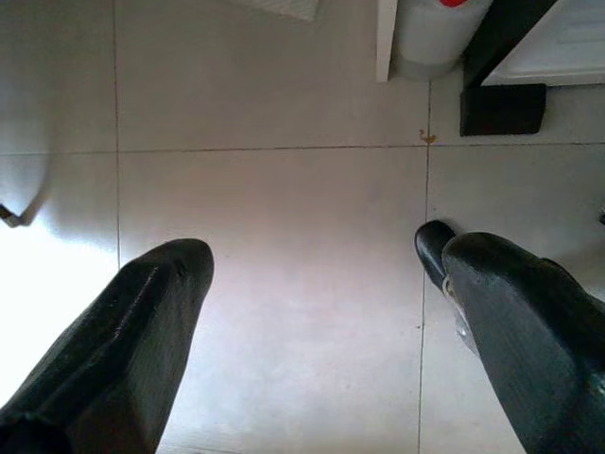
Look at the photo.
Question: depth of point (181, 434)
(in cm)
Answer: It's roughly 69.4 cm from the lens.

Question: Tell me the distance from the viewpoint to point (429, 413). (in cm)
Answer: The camera is 62.6 cm from point (429, 413).

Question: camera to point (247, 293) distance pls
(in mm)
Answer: The camera is 655 mm from point (247, 293).

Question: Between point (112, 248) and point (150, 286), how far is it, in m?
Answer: The distance is about 0.695 m.

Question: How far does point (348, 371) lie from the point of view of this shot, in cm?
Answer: The depth is 64.0 cm.

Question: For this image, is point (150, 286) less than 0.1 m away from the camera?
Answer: Yep

